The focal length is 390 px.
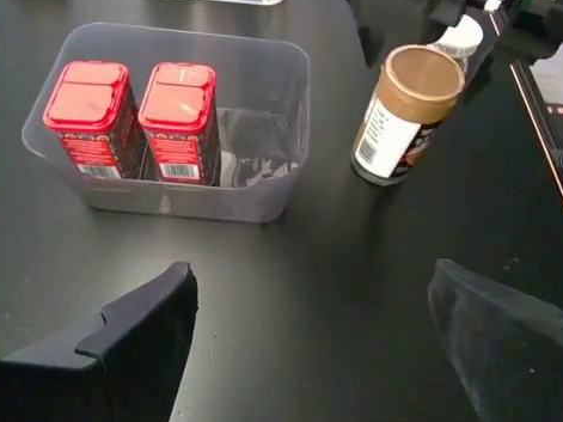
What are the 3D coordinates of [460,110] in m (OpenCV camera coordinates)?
(0.198, -0.111, 0.428)

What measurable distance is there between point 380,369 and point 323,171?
0.18 metres

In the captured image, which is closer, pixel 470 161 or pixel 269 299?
pixel 269 299

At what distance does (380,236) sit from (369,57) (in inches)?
5.83

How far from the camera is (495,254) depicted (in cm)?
34.6

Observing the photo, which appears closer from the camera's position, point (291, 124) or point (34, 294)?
point (34, 294)

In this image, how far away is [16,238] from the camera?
1.014 feet

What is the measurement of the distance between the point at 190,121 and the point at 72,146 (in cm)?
9.1

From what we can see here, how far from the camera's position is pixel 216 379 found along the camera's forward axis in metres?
0.27

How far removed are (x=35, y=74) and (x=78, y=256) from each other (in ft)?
0.72

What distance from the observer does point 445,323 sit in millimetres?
97

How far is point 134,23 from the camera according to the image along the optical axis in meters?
0.45

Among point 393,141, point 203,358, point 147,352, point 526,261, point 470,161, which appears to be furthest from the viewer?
point 470,161

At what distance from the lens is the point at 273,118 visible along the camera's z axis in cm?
38.9

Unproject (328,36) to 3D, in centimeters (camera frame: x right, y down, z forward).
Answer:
(5.6, -21.0, 46.7)

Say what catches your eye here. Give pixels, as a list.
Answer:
- clear bin (274, 138)

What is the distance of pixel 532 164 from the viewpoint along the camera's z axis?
401 mm

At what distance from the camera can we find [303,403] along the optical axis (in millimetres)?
272
